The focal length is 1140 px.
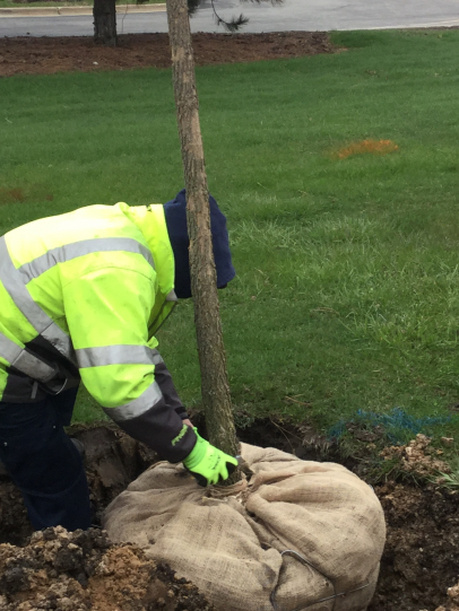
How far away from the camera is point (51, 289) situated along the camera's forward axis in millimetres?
3359

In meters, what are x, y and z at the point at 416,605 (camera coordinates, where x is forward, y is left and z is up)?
(3.66, -0.61, -0.98)

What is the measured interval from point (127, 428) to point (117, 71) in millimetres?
13082

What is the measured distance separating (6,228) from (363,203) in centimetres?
239

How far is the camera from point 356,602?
339cm

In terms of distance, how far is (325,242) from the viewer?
6914mm

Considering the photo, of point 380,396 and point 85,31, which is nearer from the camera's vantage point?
point 380,396

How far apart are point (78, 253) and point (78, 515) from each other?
111 cm

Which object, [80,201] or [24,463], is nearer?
[24,463]

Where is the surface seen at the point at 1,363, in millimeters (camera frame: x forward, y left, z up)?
(3488, 691, -176)

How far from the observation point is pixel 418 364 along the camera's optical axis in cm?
501

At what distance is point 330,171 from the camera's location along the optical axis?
28.7ft

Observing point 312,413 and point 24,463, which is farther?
point 312,413

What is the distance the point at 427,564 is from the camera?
377 centimetres

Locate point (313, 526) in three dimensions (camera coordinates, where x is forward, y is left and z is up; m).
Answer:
(3.31, -0.25, -0.65)

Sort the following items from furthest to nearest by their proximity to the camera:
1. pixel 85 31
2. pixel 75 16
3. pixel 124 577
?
pixel 75 16 → pixel 85 31 → pixel 124 577

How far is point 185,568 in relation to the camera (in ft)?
10.6

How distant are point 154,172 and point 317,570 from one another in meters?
5.91

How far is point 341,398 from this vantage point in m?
4.72

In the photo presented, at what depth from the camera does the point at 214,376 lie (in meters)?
3.75

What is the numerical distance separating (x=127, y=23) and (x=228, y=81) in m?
10.2

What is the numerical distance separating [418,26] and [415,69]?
715cm

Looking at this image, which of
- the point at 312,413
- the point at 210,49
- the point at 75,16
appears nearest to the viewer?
the point at 312,413
